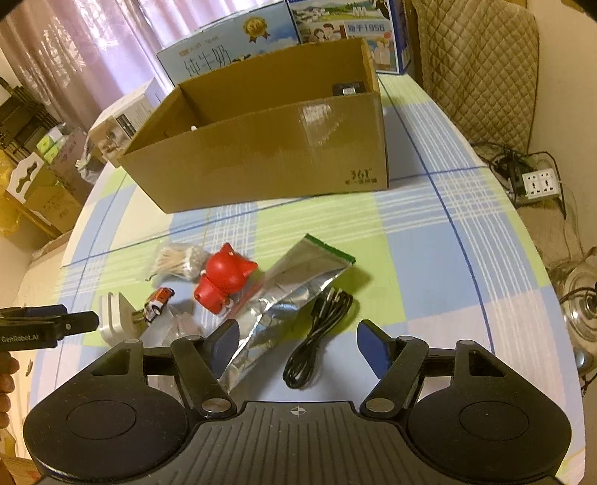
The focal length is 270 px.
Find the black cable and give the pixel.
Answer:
[317, 336]

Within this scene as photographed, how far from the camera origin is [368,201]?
30.6cm

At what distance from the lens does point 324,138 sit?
9.97 inches

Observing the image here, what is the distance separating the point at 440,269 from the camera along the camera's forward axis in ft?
0.786

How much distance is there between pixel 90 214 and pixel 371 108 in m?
0.606

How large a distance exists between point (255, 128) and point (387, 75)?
38.8cm

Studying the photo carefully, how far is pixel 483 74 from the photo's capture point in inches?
18.68

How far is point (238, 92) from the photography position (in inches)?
16.13

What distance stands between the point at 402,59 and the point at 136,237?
0.587 metres

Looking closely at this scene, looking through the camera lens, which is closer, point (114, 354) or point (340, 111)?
point (114, 354)

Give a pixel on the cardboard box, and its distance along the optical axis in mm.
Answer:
[269,149], 273 mm

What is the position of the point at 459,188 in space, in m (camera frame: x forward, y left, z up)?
(0.280, -0.187, 0.080)

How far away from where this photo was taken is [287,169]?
29.7cm

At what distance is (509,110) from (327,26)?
21.65 inches

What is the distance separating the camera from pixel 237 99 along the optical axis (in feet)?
1.393

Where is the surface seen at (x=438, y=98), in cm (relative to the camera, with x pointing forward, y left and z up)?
(53.8, -34.2, 38.8)

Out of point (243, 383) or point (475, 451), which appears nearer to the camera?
point (475, 451)

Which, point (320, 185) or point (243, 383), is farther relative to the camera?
point (320, 185)

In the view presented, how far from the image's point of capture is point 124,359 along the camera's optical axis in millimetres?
73
